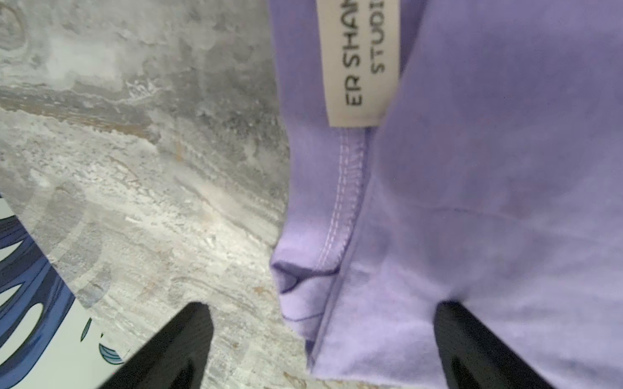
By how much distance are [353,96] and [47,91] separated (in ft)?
0.38

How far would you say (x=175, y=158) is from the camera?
10.4 cm

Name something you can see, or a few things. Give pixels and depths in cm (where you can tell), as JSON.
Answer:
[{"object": "purple shirt", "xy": [536, 141]}, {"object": "cream sewn-in tag", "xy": [355, 23], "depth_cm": 6.0}]

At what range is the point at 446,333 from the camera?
90mm

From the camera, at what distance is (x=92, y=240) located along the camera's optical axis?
0.16m

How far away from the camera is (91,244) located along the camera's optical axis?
166 mm

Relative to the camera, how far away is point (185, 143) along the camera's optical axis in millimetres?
98

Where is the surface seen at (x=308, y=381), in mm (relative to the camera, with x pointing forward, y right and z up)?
(171, -1, -97)

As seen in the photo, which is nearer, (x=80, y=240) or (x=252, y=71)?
(x=252, y=71)

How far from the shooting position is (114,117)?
0.10 metres

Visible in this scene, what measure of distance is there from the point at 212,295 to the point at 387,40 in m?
0.14

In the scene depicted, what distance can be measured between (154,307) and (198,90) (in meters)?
0.15

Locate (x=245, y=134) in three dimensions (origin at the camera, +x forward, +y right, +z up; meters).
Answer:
(0.087, -0.020, 0.018)

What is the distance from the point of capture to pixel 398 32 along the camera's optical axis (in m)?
0.06

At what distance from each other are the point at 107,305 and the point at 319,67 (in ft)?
0.74

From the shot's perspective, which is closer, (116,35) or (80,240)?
(116,35)

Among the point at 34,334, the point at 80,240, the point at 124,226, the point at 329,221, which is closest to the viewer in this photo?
the point at 329,221

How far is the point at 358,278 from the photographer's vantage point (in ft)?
0.34
